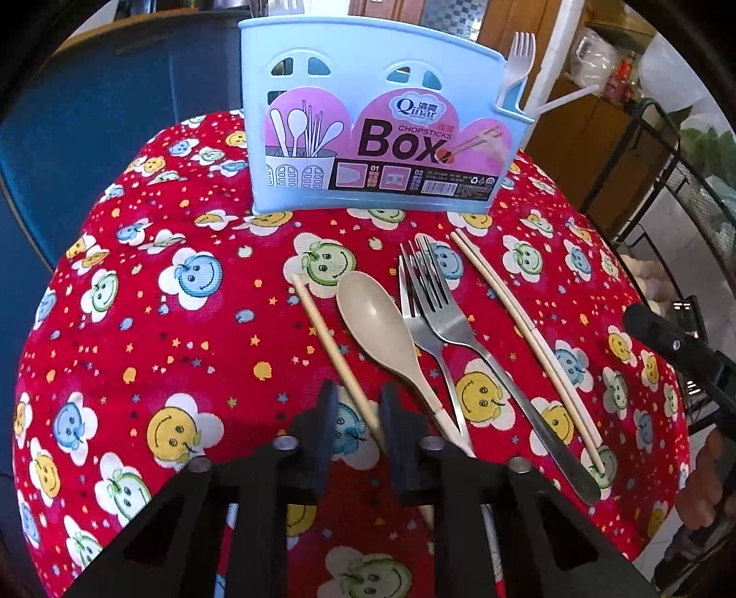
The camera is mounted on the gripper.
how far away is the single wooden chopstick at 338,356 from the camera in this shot 13.1 cm
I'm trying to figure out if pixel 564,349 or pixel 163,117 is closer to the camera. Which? Pixel 564,349
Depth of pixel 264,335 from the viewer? 13.3 cm
